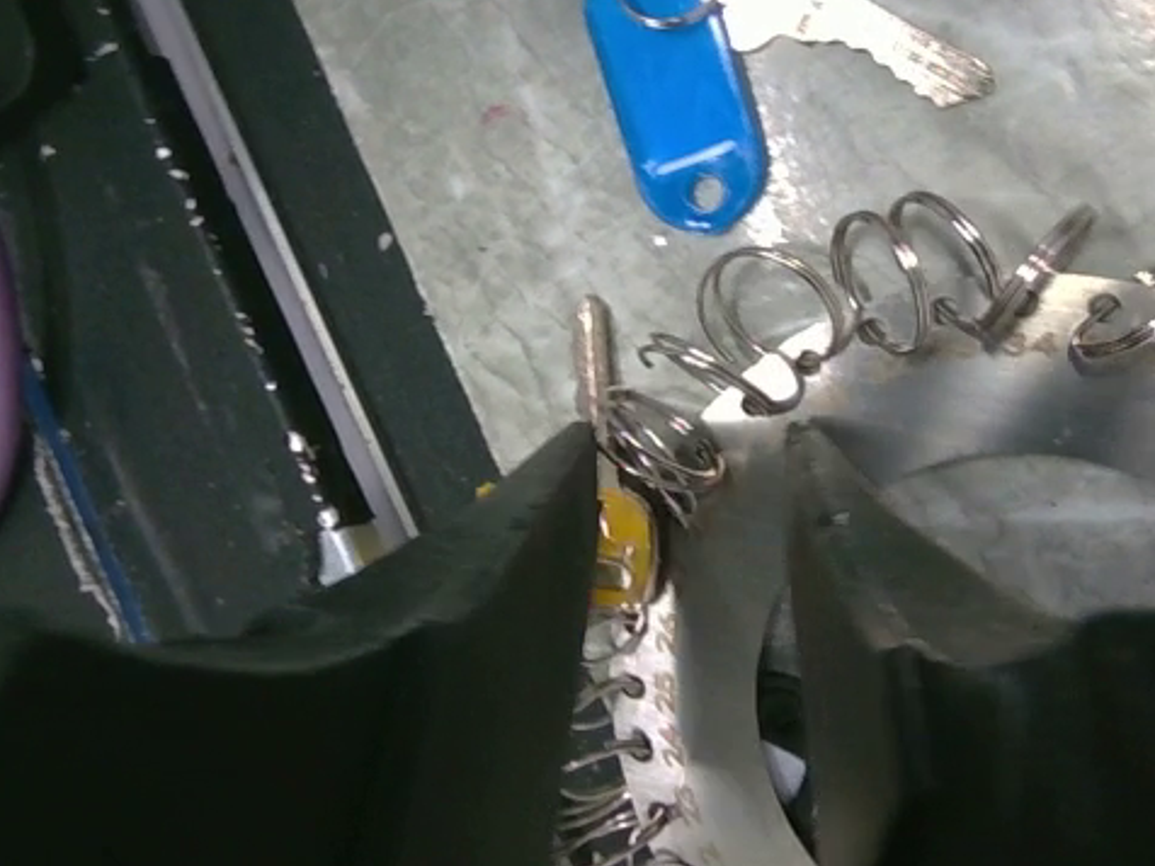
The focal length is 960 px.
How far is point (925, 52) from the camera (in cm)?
14.3
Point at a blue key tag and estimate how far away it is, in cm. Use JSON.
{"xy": [680, 90], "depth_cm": 15.2}
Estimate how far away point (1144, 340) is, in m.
0.137
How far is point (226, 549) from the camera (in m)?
0.198
